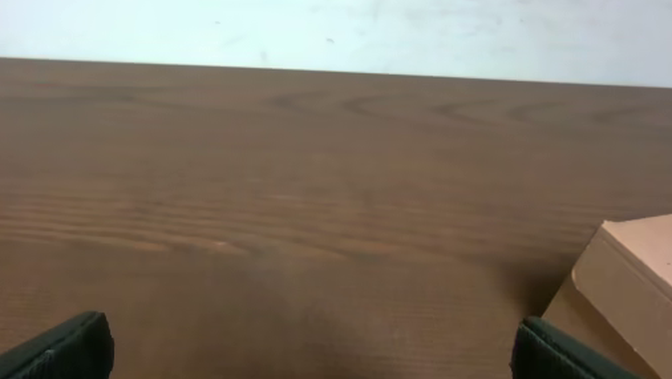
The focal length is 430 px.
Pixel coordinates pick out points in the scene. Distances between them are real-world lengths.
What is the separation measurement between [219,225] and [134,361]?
124 mm

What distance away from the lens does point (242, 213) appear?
35.8 cm

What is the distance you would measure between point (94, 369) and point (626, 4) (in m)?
0.691

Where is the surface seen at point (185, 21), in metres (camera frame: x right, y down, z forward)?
(-0.198, -0.220, 0.551)

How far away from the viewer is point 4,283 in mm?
280

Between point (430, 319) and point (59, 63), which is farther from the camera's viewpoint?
point (59, 63)

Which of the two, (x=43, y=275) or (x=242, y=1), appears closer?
(x=43, y=275)

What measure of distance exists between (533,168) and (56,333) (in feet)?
1.484

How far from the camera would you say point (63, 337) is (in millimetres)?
77

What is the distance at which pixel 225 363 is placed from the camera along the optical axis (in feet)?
0.829

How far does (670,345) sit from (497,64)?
1.576 feet

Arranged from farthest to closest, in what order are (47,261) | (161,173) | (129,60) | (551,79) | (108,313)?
(551,79)
(129,60)
(161,173)
(47,261)
(108,313)

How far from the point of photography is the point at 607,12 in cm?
56.9

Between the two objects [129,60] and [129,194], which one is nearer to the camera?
[129,194]

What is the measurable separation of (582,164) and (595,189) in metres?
0.043

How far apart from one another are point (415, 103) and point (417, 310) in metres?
0.315

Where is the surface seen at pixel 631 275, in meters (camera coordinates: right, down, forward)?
(0.138, 0.040, 0.210)

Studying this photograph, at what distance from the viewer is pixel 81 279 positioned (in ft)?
0.950

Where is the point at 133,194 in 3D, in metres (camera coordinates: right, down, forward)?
(-0.176, 0.005, 0.364)

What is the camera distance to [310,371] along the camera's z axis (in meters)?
0.255

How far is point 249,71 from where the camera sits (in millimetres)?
587

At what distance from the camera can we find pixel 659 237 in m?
0.219

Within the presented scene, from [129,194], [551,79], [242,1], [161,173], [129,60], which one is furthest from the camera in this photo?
[551,79]
